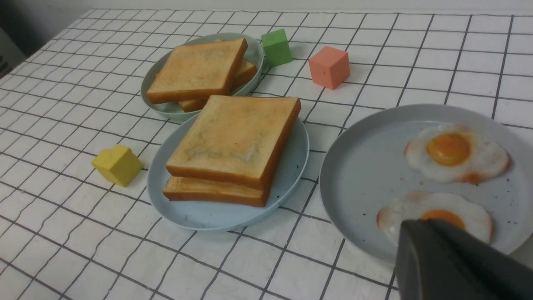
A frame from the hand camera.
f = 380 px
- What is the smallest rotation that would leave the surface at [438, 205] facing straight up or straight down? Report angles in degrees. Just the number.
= 8
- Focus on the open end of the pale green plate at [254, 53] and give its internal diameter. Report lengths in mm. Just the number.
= 175
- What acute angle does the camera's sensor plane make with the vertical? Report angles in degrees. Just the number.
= 44
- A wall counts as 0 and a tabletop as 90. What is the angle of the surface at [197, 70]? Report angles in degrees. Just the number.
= 89
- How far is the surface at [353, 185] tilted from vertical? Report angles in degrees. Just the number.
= 88
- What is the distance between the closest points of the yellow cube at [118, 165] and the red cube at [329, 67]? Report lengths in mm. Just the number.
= 238
